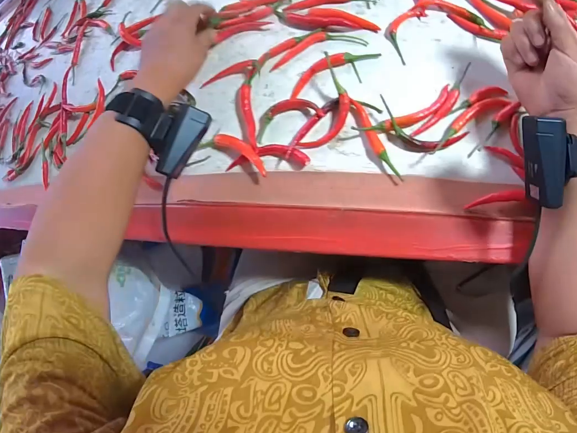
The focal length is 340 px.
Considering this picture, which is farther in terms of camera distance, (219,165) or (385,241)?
(219,165)

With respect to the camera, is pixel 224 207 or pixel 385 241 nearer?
pixel 385 241

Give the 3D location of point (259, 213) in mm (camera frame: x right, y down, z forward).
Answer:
(-28, -3, 336)

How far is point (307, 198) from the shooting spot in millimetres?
337

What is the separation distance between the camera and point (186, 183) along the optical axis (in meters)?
0.384

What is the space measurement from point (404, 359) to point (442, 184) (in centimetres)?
18.9

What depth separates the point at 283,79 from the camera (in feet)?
1.153

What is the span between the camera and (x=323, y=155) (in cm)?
33.8

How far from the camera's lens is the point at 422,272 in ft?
1.336

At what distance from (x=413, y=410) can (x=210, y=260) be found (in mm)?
613

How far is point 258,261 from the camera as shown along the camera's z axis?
0.477 meters

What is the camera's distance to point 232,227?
339mm

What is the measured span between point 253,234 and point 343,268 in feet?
0.449

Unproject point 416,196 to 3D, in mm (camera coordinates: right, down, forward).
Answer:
(122, -20, 310)

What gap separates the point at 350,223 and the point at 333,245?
2.7 centimetres

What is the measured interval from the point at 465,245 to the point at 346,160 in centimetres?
14.3

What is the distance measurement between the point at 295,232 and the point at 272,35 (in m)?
0.229

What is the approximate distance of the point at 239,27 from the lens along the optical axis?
0.363 meters

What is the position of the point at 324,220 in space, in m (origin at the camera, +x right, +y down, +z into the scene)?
(0.034, 0.003, 0.322)

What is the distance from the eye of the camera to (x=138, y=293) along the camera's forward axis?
0.477 metres
